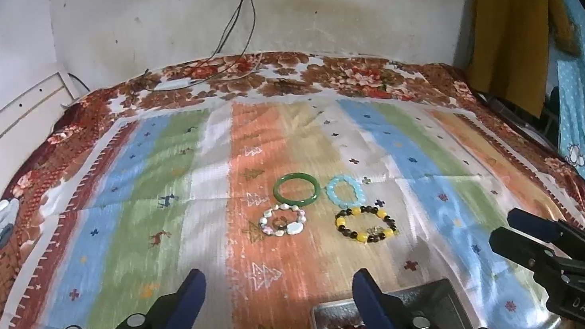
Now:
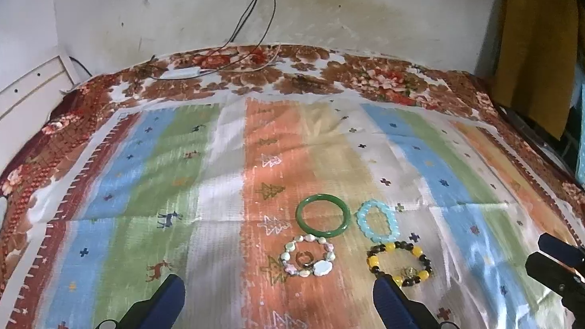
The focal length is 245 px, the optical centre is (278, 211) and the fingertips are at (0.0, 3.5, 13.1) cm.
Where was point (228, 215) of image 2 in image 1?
[217, 194]
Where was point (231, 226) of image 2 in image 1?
[219, 202]
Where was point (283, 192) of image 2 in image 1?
[263, 174]
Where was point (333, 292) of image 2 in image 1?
[304, 246]
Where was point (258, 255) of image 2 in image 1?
[240, 221]
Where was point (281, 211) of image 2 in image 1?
[260, 188]
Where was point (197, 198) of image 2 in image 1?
[190, 182]
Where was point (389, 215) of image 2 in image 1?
[356, 186]
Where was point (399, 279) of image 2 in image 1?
[364, 235]
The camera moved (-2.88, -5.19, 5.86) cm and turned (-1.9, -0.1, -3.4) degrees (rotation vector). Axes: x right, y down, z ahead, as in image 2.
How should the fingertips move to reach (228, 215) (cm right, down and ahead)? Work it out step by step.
Match in image 1: (217, 194)
Lens distortion: small
With the camera's turn undone = (217, 194) rotated by (1.9, 0.1, 3.4) degrees = (219, 182)
Disparity in y = 182 − 215 = -33 px
Pixels from centre = 182 − 211 = -29 px
Depth = (focal length × move down − pixels from centre × move ahead) / disparity = (245 × (-5.19) − (-29) × 5.86) / (-33) = (-1271.55 − (-169.94)) / (-33) = -1101.61 / (-33) = 33.4 cm
Right of the camera = (x − centre x) × depth / focal length = (228 − 278) × 33.4 / 245 = -6.8 cm
Down from the camera = (y − centre y) × depth / focal length = (215 − 211) × 33.4 / 245 = 0.5 cm
From the fingertips = (right, down, depth) − fingertips = (-6.8, 0.5, 33.4) − (0.0, 3.5, 13.1) = (-6.8, -3.0, 20.3) cm
Between the fingers? no
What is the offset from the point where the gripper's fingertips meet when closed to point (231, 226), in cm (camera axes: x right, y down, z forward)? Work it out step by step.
Match in image 1: (219, 202)
Lens distortion: small
With the camera's turn undone = (219, 202) rotated by (1.9, 0.1, 3.4) degrees = (220, 190)
Disparity in y = 190 − 226 = -36 px
Pixels from centre = 190 − 211 = -21 px
Depth = (focal length × move down − pixels from centre × move ahead) / disparity = (245 × (-5.19) − (-21) × 5.86) / (-36) = (-1271.55 − (-123.06)) / (-36) = -1148.49 / (-36) = 31.9 cm
Right of the camera = (x − centre x) × depth / focal length = (231 − 278) × 31.9 / 245 = -6.1 cm
Down from the camera = (y − centre y) × depth / focal length = (226 − 211) × 31.9 / 245 = 2.0 cm
From the fingertips = (right, down, depth) − fingertips = (-6.1, 2.0, 31.9) − (0.0, 3.5, 13.1) = (-6.1, -1.5, 18.8) cm
Between the fingers? no
